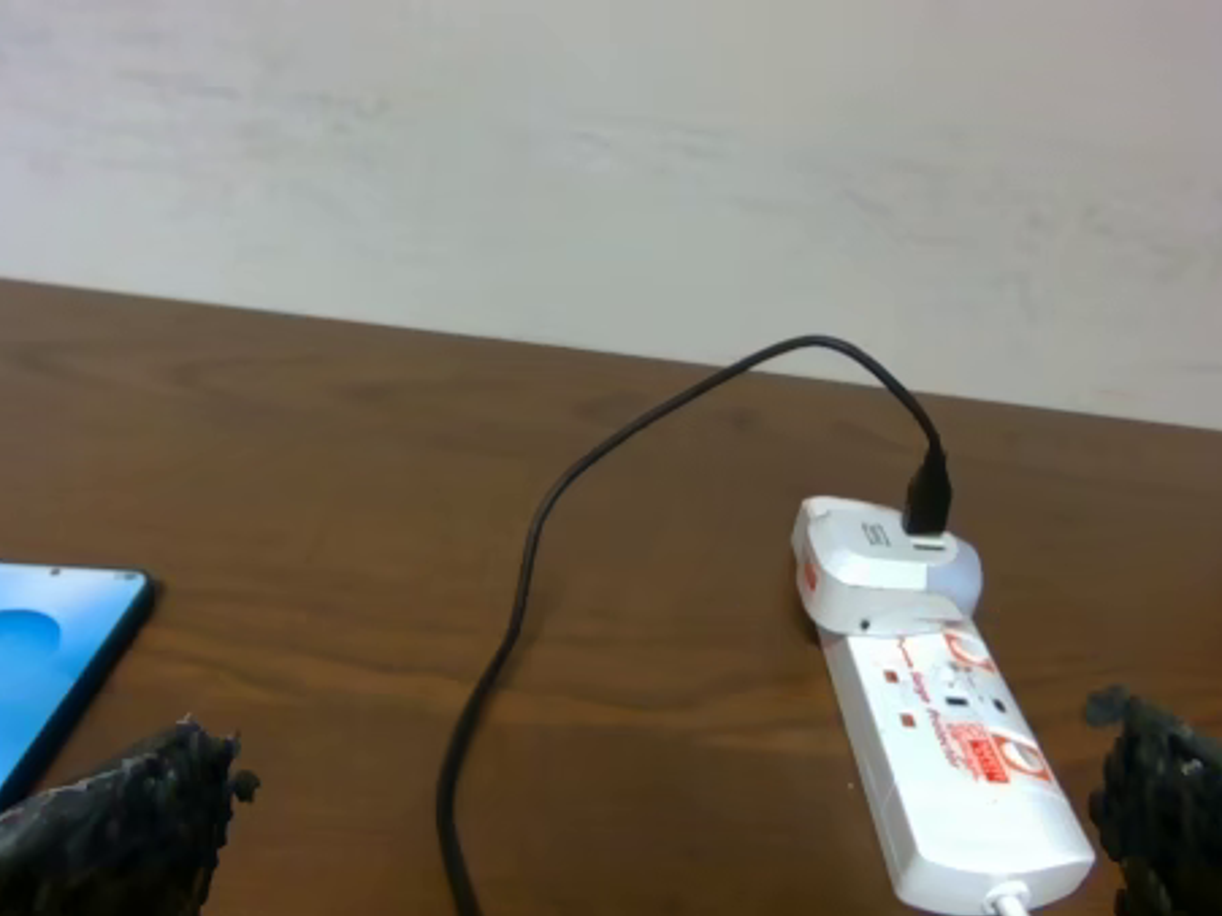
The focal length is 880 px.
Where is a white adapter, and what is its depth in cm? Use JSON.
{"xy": [987, 849], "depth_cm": 25.8}
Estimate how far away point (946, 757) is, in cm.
28.5
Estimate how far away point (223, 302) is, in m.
0.583
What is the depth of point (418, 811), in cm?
27.7
